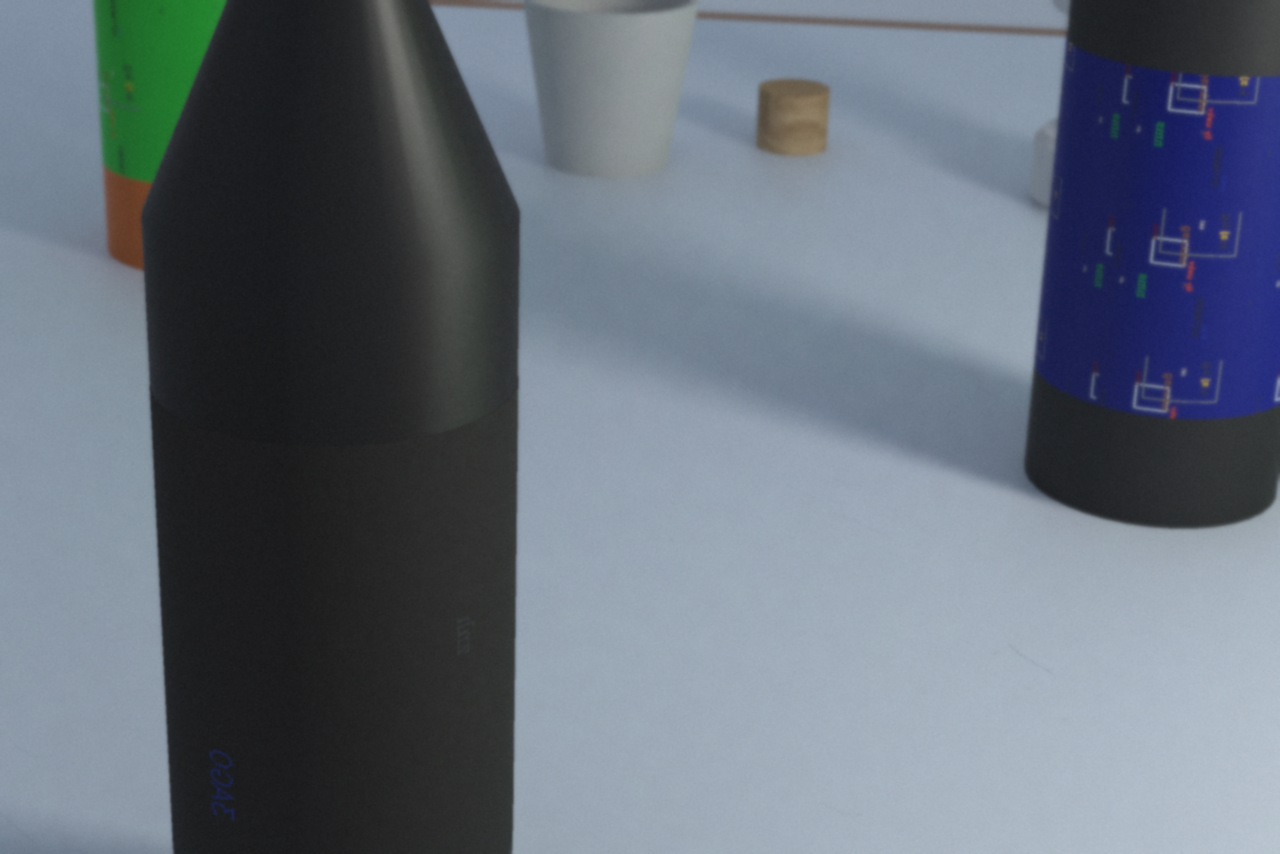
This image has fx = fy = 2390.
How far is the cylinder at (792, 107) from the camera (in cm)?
125.8
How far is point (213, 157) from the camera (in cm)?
45.5
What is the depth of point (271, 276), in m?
0.449
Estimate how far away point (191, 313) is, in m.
0.460
